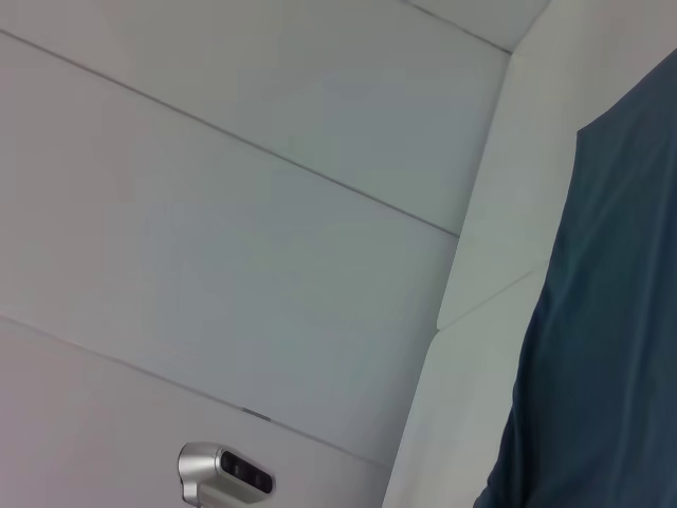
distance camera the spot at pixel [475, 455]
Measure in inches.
I'd estimate 26.2 in.
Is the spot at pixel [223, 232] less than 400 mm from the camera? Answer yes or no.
no
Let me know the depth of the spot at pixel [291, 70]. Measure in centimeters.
113.2 cm, roughly.
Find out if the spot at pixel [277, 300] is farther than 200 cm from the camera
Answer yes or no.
no
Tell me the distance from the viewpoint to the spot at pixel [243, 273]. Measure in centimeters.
About 101.4 cm from the camera.
